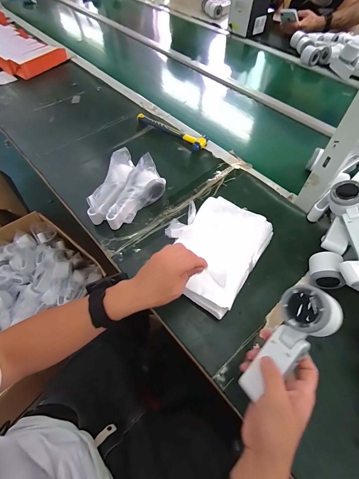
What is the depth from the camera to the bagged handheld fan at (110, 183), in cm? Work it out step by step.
Edges: (129, 151), (90, 219)
Real size across the line of sight ≈ 17.9 cm
Size in pixels = √((129 − 90)² + (219 − 151)²) = 78 px
Focal length ≈ 250 px
Depth = focal length × real size ÷ size in pixels = 250 × 17.9 ÷ 78 = 57.4 cm
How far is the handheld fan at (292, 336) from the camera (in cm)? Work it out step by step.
Edges: (238, 383), (334, 298)
Real size across the line of sight ≈ 16.7 cm
Size in pixels = √((334 − 238)² + (383 − 298)²) = 128 px
Depth = focal length × real size ÷ size in pixels = 250 × 16.7 ÷ 128 = 32.6 cm
